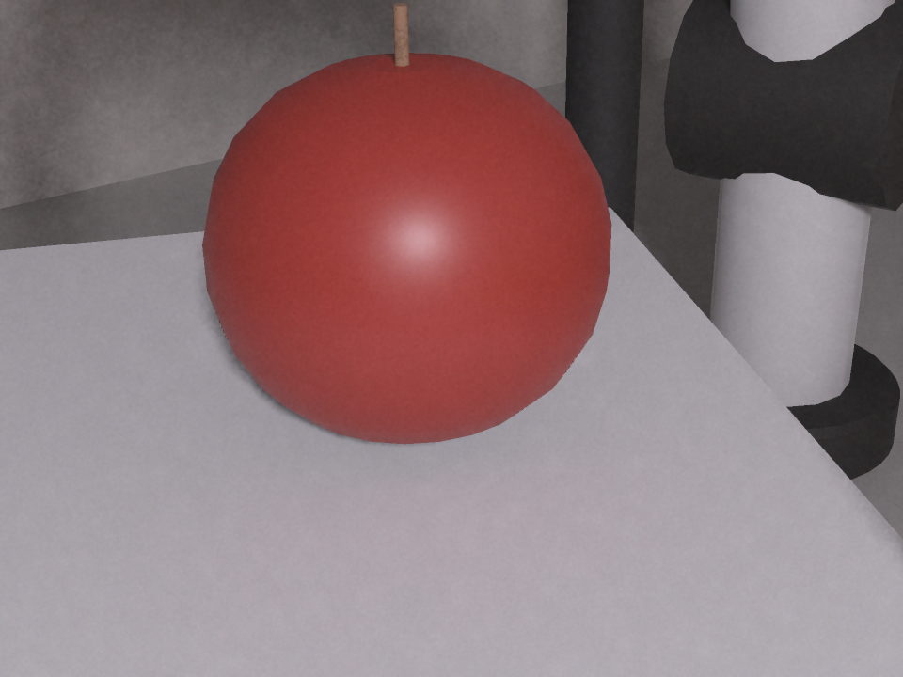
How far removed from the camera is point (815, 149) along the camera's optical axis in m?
0.610

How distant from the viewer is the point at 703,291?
35.12 inches

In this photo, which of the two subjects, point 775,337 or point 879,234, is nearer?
point 775,337

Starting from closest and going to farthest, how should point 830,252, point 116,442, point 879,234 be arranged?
point 116,442, point 830,252, point 879,234

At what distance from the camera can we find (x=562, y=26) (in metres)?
1.307

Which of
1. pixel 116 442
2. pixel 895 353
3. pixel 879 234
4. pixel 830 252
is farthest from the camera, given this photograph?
pixel 879 234

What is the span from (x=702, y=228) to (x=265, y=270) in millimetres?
802

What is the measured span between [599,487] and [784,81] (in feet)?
1.356

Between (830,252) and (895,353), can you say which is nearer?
(830,252)

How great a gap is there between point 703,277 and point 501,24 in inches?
17.68

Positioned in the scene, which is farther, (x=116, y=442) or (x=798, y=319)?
(x=798, y=319)

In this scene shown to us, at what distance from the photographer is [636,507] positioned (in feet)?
0.762

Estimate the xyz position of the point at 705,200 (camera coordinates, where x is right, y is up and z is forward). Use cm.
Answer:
(19.4, 10.5, 103.9)

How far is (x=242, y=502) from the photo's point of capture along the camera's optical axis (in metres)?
0.236

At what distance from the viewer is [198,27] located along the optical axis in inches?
42.93

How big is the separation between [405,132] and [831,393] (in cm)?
51.7

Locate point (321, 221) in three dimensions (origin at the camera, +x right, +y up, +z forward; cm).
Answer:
(-2.0, 1.8, 21.4)

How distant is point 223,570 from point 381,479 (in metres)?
0.036

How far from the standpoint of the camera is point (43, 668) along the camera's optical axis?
19.8cm

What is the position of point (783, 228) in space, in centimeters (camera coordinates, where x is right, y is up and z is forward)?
(15.7, 5.2, 64.5)

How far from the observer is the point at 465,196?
0.214 meters

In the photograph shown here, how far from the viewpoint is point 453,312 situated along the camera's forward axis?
0.704ft

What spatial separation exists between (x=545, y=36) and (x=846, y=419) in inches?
28.17
